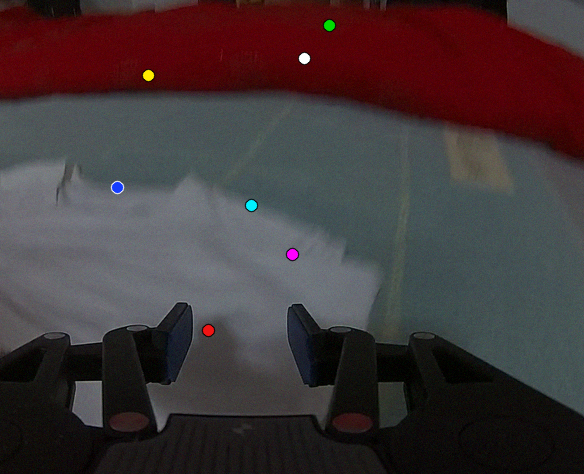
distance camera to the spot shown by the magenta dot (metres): 0.242
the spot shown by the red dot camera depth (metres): 0.194
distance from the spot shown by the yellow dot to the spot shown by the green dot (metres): 0.265
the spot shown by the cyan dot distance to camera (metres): 0.302
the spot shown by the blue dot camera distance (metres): 0.319
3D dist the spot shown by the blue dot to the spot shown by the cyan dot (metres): 0.130
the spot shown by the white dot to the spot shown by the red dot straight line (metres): 0.376
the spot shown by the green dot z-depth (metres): 0.463
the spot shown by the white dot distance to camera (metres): 0.443
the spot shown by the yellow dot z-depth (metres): 0.477
